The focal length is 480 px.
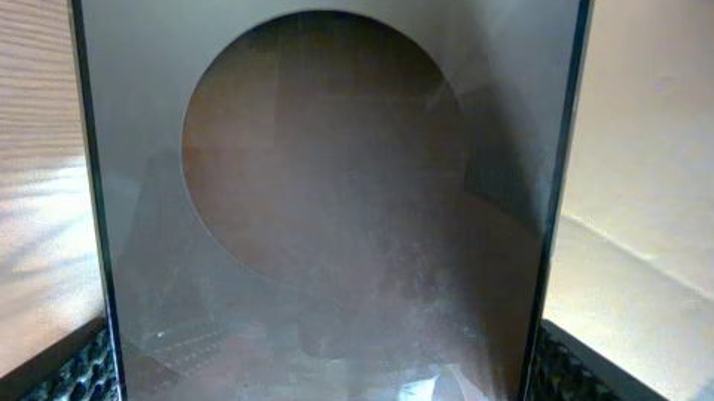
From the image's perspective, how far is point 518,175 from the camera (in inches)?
3.21

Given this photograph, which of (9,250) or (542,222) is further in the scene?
(9,250)

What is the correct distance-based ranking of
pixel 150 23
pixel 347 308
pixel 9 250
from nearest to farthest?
pixel 150 23 → pixel 347 308 → pixel 9 250

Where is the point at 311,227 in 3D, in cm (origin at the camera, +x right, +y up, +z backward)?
(-0.8, -0.5, -8.3)

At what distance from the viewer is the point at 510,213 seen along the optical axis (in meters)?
0.084

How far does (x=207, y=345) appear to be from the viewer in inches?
3.54

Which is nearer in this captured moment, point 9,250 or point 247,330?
point 247,330

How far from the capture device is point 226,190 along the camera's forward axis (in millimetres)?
80

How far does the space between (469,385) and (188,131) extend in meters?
0.070

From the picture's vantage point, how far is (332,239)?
0.084m

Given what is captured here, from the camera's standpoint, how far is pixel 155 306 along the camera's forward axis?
8.6cm

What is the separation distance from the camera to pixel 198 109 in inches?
2.93

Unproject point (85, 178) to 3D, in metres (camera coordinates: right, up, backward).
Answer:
(-0.181, 0.014, -0.309)

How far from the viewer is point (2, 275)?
288mm

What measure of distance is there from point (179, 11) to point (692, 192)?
933 millimetres

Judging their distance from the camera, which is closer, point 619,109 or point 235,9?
point 235,9

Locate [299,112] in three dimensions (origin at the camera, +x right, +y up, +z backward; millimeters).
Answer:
(-9, 14, -76)

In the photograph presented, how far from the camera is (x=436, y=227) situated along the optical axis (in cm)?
8.4

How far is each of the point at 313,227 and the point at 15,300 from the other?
330 millimetres

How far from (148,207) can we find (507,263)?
0.206 feet

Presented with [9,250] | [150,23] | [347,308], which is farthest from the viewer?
[9,250]

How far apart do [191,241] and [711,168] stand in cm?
93.5
